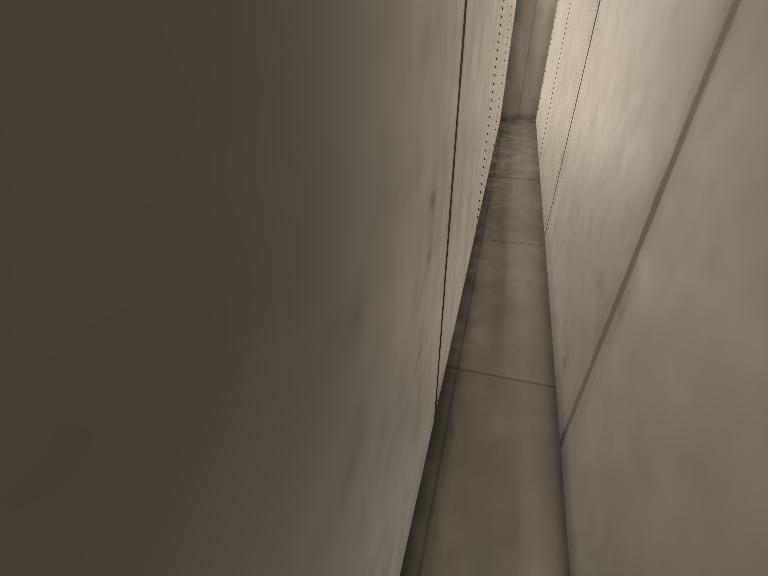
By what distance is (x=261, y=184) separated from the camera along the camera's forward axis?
0.240ft

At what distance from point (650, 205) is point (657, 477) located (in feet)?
0.715

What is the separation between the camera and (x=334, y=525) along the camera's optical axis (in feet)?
0.498

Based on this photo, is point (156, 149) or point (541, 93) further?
point (541, 93)

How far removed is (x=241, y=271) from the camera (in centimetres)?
7.1

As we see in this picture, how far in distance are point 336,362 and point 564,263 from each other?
0.651 meters

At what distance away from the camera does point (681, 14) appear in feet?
1.099

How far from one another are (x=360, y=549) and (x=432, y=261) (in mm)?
197

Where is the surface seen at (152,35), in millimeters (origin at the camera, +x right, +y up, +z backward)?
(-28, 30, -47)

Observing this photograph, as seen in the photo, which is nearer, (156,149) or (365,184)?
(156,149)

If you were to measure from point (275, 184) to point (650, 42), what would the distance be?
0.496 m

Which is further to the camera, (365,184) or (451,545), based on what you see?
(451,545)

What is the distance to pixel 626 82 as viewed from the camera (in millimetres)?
470

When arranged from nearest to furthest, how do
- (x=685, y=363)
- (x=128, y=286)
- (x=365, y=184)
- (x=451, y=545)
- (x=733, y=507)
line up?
1. (x=128, y=286)
2. (x=365, y=184)
3. (x=733, y=507)
4. (x=685, y=363)
5. (x=451, y=545)

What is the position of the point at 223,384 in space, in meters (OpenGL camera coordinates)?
(-0.029, -0.017, -0.071)

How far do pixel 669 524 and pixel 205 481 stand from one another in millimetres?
287

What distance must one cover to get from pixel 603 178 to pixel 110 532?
23.02 inches

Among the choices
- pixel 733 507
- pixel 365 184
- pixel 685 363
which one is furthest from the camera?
pixel 685 363

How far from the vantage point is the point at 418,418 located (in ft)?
1.229

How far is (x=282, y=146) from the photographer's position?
0.257 feet

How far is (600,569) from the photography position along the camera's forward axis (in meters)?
0.333

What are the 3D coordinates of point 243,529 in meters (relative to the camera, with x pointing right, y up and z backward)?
(-0.030, -0.052, -0.085)

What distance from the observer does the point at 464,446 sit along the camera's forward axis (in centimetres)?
53.2
